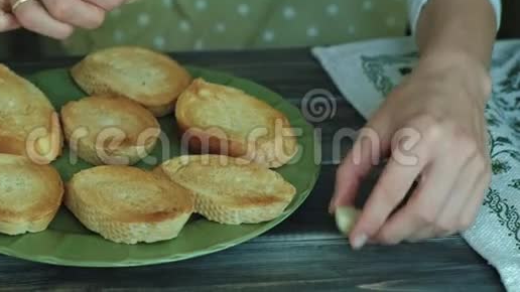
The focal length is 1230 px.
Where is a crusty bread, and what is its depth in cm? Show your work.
Position in the image: (231, 187)
Edges: (157, 167), (288, 203)
Size in the image = sqrt((288 - 157)^2 + (203 - 167)^2) = 136 px
Actual size: about 9.0 cm
Depth = focal length * actual size / size in the image = 1230 * 9.0 / 136 = 81.4 cm
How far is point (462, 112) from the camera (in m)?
0.782
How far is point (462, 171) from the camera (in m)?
0.763
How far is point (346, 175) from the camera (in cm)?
78.9
